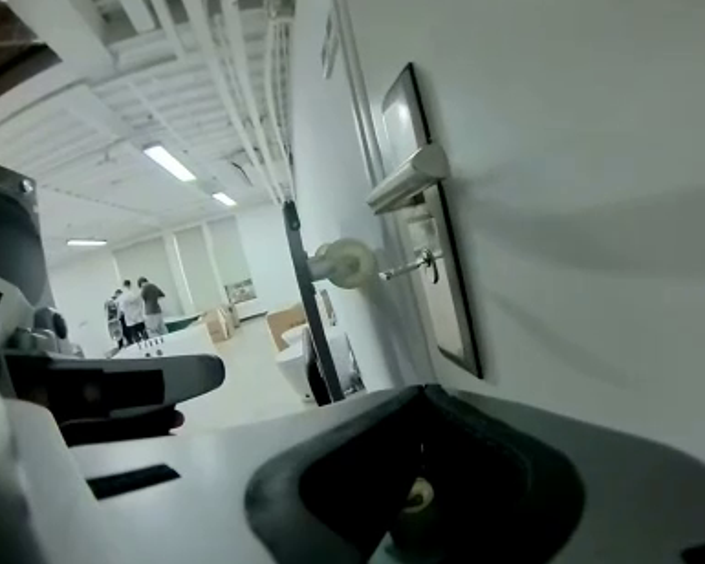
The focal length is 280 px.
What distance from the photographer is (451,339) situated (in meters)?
0.290

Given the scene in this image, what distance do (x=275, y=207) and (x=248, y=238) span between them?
865 mm

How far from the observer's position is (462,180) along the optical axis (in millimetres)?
201

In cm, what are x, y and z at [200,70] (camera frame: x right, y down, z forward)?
(-120.7, -146.9, 166.7)

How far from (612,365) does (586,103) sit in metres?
0.144

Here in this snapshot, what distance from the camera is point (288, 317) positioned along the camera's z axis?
3.305 meters

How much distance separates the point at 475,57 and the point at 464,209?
120 mm

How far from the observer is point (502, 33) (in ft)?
0.361

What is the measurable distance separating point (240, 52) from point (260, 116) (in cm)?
90.8

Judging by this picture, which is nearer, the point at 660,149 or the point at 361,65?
the point at 660,149

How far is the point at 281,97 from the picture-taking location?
2.068 m

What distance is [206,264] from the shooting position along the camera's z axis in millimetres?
5890

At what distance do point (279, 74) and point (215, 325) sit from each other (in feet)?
14.785

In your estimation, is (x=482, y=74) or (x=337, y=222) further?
(x=337, y=222)

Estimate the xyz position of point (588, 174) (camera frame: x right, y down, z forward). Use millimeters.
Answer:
(113, -52, 96)

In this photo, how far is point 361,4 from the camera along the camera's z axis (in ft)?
0.891

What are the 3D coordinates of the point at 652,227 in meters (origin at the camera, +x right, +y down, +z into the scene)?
(0.125, -0.020, 0.072)

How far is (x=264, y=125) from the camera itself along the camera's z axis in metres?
2.385

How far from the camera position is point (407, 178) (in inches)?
6.21

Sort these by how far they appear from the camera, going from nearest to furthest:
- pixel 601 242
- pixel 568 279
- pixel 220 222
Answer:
pixel 601 242, pixel 568 279, pixel 220 222

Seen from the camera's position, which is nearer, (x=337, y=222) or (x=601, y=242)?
(x=601, y=242)

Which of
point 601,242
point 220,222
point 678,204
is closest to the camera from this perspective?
point 678,204

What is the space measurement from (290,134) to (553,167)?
119.63 inches
